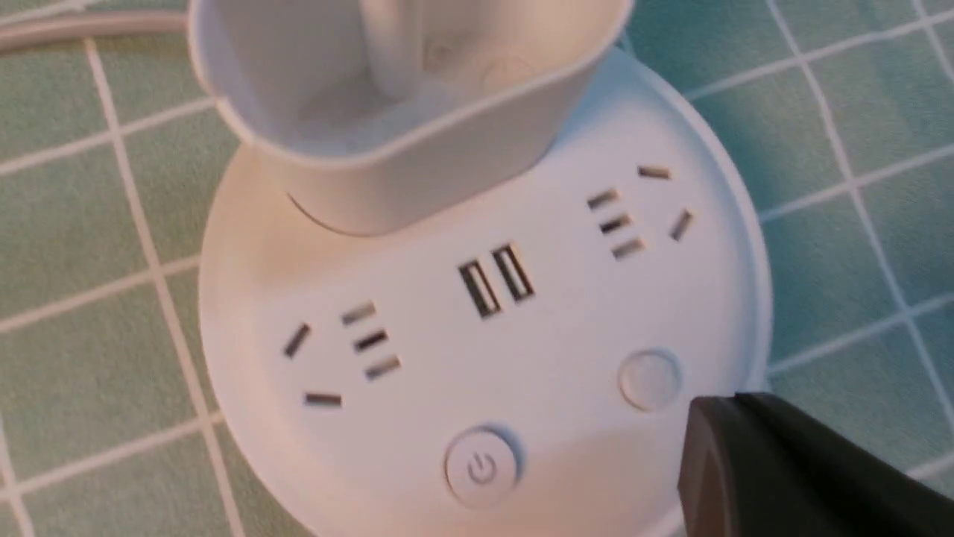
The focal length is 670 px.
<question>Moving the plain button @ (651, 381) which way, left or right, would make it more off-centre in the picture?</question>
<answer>right</answer>
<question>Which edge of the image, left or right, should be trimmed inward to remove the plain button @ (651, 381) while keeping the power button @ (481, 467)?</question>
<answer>right</answer>
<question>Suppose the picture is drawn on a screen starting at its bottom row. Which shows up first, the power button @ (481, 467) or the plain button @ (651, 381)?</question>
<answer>the power button</answer>
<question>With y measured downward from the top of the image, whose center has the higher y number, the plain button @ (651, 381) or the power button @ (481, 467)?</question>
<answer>the power button</answer>
